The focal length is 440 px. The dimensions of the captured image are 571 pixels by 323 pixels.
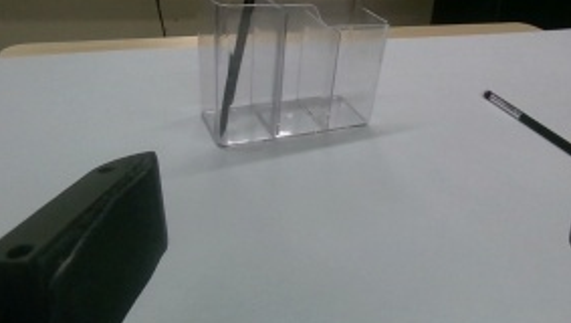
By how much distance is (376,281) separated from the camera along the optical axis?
0.223m

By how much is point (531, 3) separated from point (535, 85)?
1.151m

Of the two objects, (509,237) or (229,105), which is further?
(229,105)

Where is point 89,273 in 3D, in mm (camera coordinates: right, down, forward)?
(-28, 16, 66)

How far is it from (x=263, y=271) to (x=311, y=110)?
136 mm

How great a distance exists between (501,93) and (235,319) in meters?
0.360

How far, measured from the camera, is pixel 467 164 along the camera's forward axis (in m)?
0.316

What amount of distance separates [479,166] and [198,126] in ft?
0.697

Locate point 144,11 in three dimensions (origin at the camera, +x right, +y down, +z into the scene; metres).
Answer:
(-0.454, -0.489, 1.441)

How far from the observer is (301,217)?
260 millimetres

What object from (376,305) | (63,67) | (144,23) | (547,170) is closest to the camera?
(376,305)

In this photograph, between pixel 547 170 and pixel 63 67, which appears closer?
pixel 547 170

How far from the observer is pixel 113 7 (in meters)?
1.400

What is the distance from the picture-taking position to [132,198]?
77 millimetres

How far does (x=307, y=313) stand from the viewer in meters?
0.206

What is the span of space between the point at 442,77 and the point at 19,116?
1.262 feet

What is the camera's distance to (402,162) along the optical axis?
31.4 cm

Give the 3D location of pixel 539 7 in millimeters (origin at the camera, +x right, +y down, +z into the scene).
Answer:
(834, -506, 1336)

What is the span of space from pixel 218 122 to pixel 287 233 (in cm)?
9.7

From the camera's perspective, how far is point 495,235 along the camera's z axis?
0.837 ft

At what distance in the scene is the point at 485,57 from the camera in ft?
1.692

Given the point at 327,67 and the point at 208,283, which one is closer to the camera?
the point at 208,283

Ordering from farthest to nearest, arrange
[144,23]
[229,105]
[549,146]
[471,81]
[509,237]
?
[144,23], [471,81], [549,146], [229,105], [509,237]
